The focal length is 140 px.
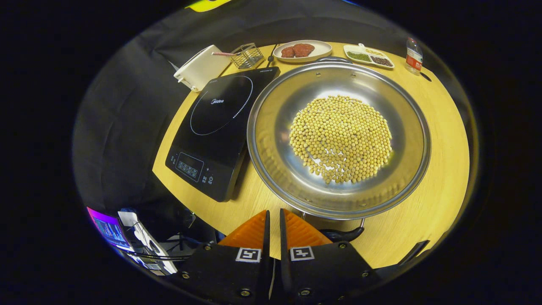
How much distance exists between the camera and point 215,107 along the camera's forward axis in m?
0.285

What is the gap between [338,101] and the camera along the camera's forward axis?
212 millimetres

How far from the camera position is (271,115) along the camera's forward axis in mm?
225

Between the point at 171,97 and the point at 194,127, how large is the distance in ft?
2.313

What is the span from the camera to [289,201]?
157mm

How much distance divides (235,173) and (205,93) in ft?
1.006

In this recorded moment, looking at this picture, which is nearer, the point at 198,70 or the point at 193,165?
the point at 193,165

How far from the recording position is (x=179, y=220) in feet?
2.509

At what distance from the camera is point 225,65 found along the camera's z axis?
42.6 cm

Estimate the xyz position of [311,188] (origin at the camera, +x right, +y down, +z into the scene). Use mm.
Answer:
(56, 53, 183)

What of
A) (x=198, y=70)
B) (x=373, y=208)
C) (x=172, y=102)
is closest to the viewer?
(x=373, y=208)

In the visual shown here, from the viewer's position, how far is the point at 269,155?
0.666ft

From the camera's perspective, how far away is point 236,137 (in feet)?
0.759

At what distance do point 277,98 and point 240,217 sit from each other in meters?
0.264

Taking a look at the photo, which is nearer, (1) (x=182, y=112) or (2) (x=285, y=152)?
(2) (x=285, y=152)

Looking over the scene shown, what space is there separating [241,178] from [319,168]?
0.492 feet

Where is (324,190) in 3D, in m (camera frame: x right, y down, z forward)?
(0.076, 0.056, 0.177)
